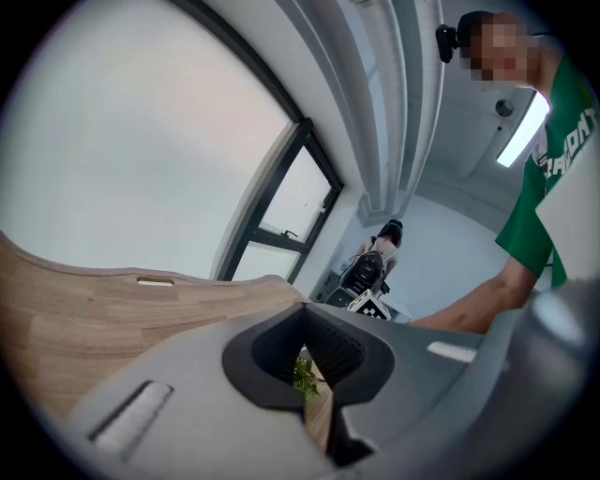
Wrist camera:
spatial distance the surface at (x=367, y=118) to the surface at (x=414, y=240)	1.98 m.
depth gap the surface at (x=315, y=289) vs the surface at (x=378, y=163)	0.39 m.
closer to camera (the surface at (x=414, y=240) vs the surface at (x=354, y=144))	The surface at (x=354, y=144).
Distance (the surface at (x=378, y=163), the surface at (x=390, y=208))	1.06 m.
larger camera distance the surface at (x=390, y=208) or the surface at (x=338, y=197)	The surface at (x=390, y=208).
